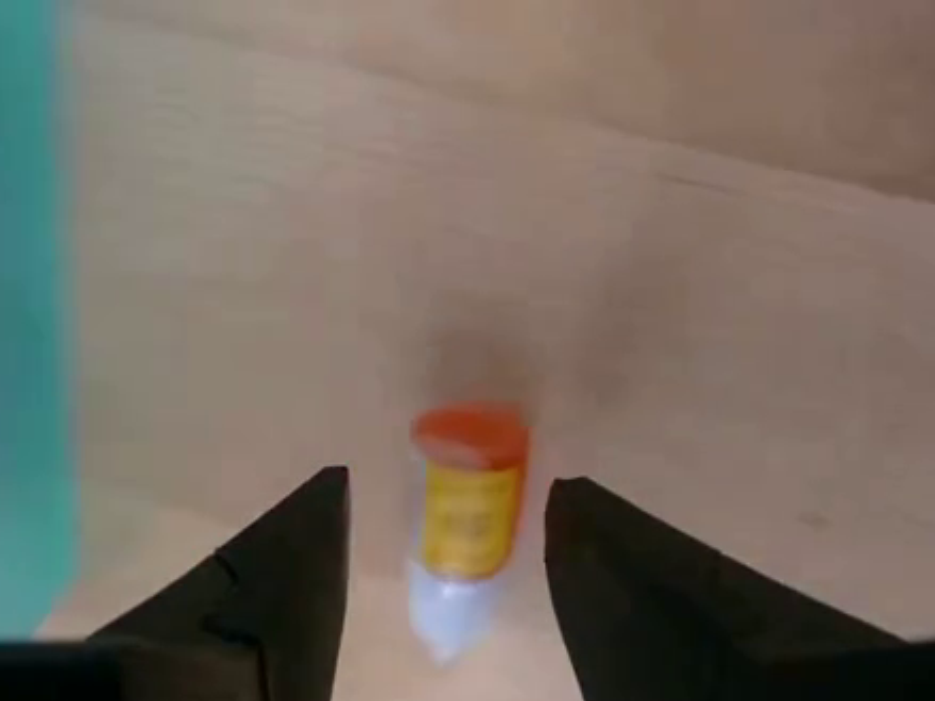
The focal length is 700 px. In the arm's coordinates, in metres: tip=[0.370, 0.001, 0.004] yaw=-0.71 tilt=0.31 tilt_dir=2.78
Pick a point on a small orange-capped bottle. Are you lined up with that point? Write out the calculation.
Small orange-capped bottle: pixel (461, 518)
Going straight down, the gripper lands at: (454, 496)
Offset right in the picture ≈ 0.001 m
Offset up in the picture ≈ -0.004 m
Picture right, in the arm's axes = (cos(yaw), sin(yaw)) = (cos(-0.71), sin(-0.71)) = (0.758, -0.652)
Picture up, in the arm's axes = (-sin(yaw), cos(yaw)) = (0.652, 0.758)
Move = offset right × picture right + offset up × picture up = 0.001 × (0.758, -0.652) + (-0.004) × (0.652, 0.758) = (-0.002, -0.004) m
Goal = tip + move = (0.370, 0.001) + (-0.002, -0.004) = (0.368, -0.003) m
Length of the move = √((-0.002)² + (-0.004)²) = 0.004 m
Lined up (within 0.02 m)? 0.004 < 0.02, so yes
